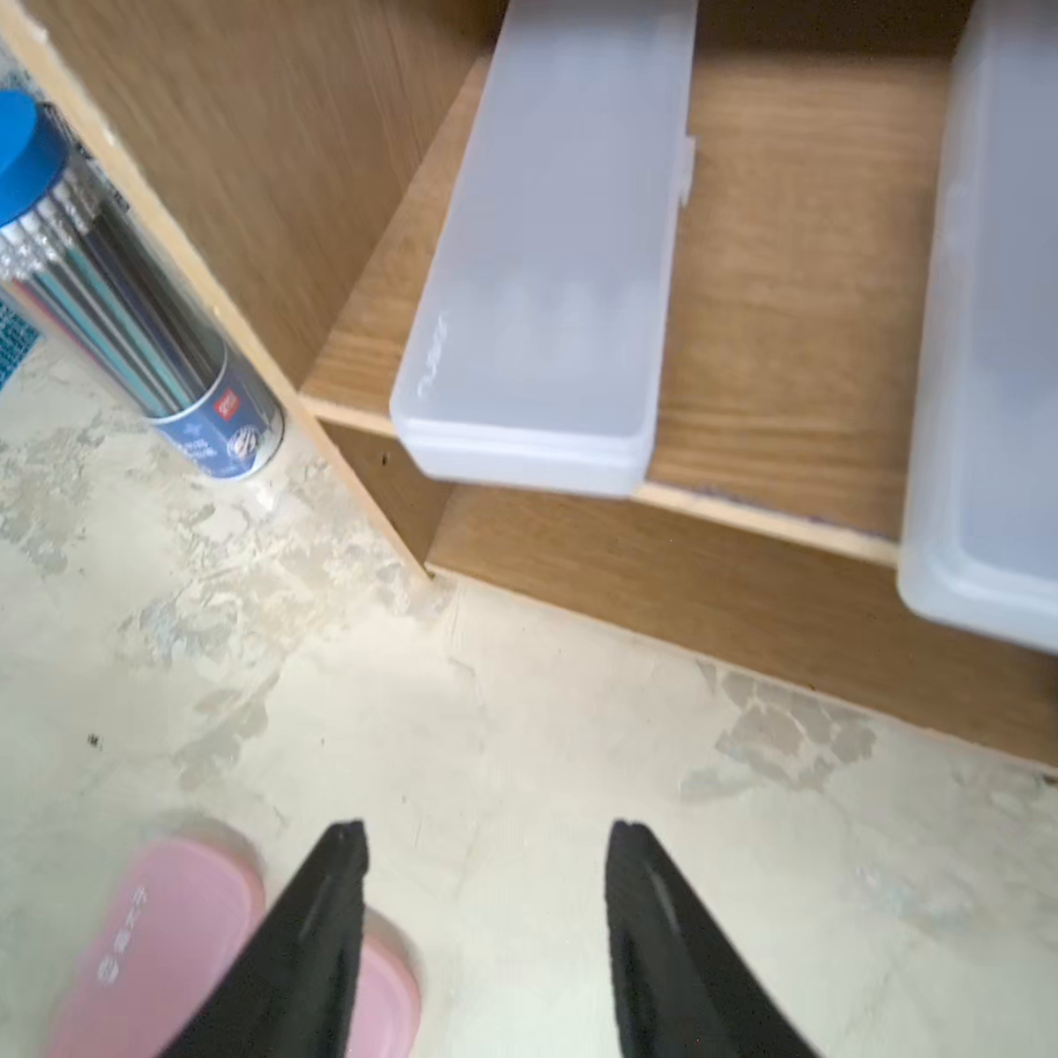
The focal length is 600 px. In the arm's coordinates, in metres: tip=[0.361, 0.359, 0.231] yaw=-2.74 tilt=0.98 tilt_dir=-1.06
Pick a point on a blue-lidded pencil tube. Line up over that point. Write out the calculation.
Blue-lidded pencil tube: at (78, 274)
Going straight down, the gripper lands at: (565, 878)
Error right in the image ≈ -0.196 m
Error up in the image ≈ 0.220 m
Image right, in the arm's axes = (cos(yaw), sin(yaw)) = (cos(-2.74), sin(-2.74)) = (-0.920, -0.391)
Image up, in the arm's axes = (-sin(yaw), cos(yaw)) = (0.391, -0.920)
Move = error right * image right + error up * image up = -0.196 * (-0.920, -0.391) + 0.220 * (0.391, -0.920) = (0.266, -0.126) m
Goal = tip + move = (0.361, 0.359) + (0.266, -0.126) = (0.627, 0.233) m
Length of the move = sqrt(0.266^2 + (-0.126)^2) = 0.294 m
Lined up before moving (within 0.02 m)? 0.294 >= 0.02, so no
